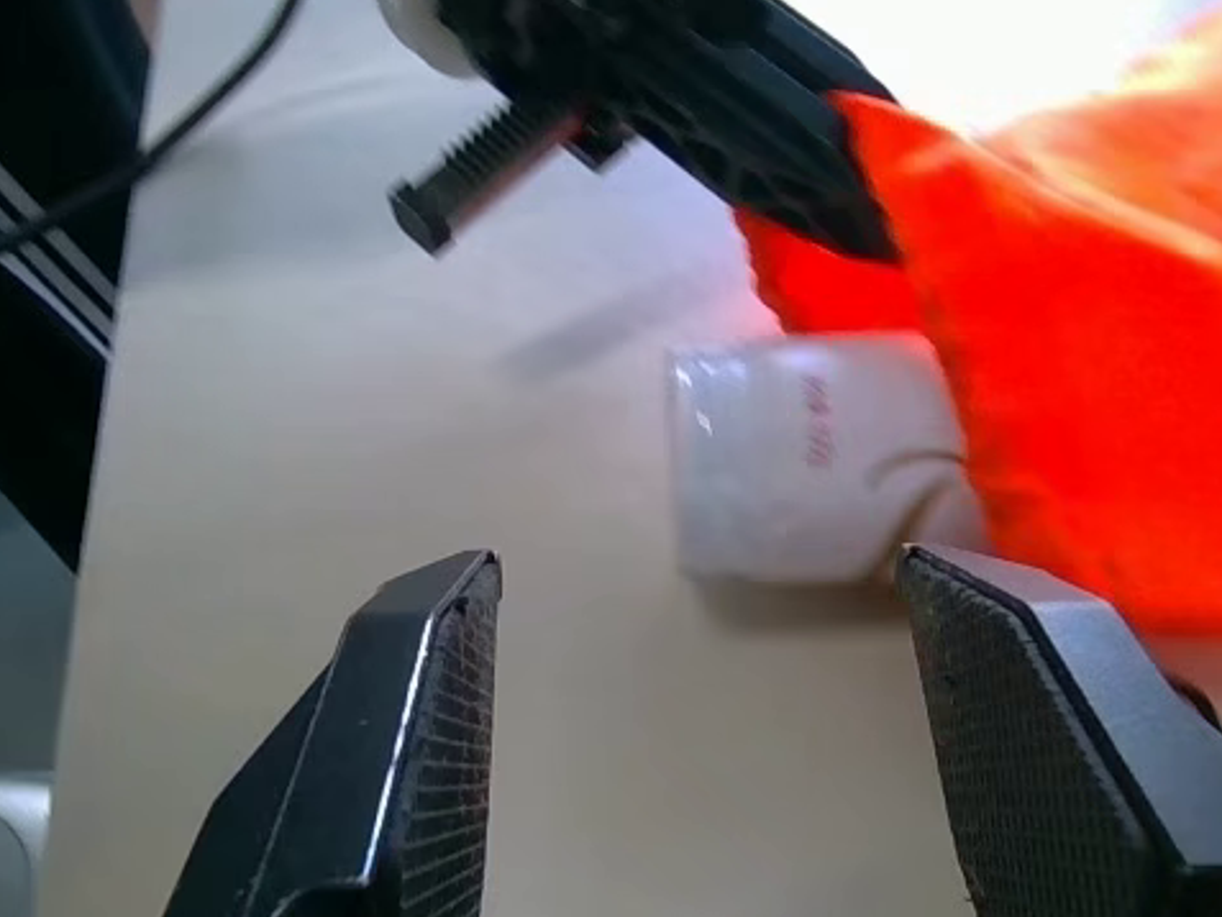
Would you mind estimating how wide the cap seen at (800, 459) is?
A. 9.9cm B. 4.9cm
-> B.
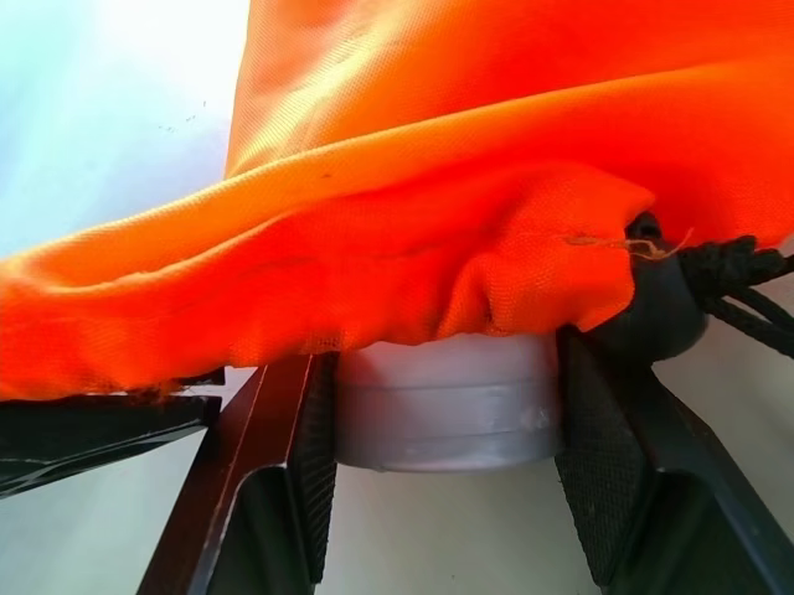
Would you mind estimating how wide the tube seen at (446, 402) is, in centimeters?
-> 1.9cm
